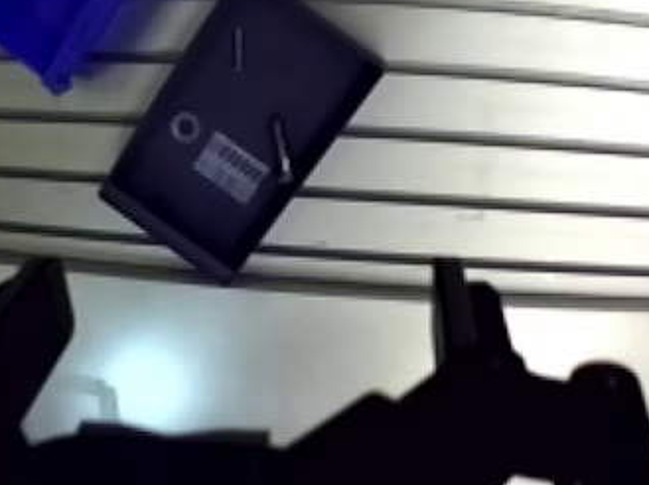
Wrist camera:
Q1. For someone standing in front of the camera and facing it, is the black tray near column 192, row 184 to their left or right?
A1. Right.

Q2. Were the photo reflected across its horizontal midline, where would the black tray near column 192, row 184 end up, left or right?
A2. Left.

